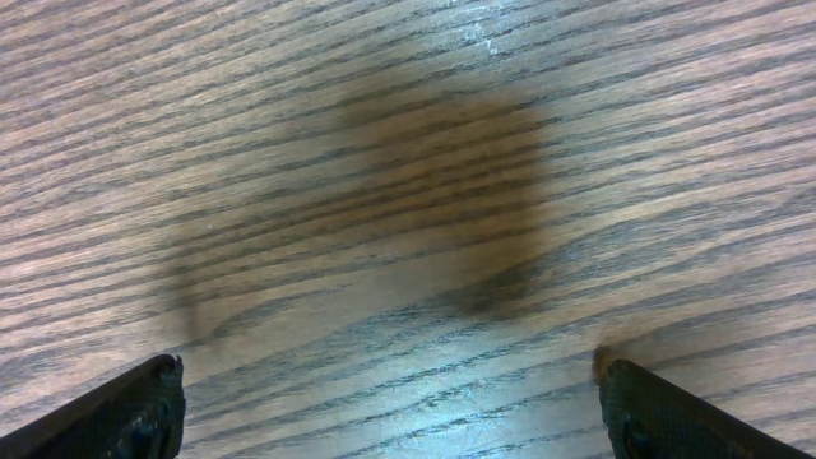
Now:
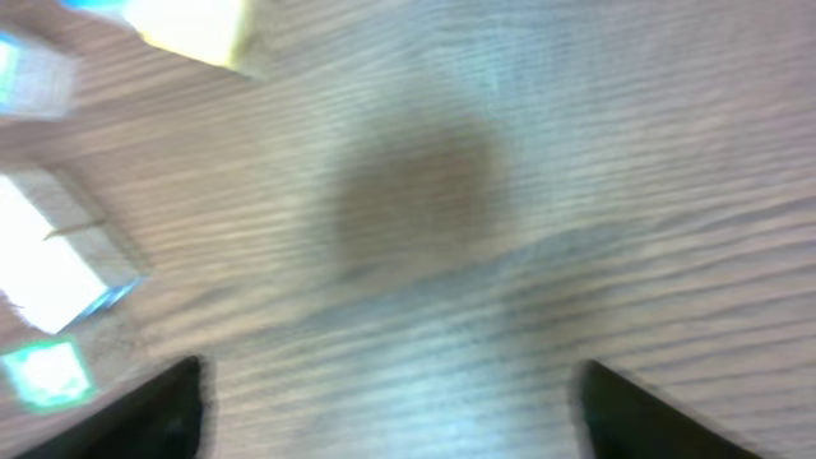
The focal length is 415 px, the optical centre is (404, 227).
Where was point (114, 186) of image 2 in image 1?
out of view
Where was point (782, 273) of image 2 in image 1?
out of view
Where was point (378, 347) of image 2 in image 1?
[293, 440]
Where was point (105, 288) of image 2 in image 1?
out of view
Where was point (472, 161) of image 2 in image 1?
[424, 98]
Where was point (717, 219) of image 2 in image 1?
out of view
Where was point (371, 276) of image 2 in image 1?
[265, 324]
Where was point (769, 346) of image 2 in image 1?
out of view
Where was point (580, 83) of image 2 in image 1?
out of view
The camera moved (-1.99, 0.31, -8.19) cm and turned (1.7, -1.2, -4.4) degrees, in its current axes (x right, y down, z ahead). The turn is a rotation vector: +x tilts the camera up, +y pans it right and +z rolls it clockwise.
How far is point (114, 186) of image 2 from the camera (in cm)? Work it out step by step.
In image 1: out of view, so can't triangulate
Depth by eye: about 19.2 cm
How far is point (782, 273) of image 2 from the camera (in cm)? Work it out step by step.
In image 1: out of view, so can't triangulate
Depth by eye: about 16.5 cm
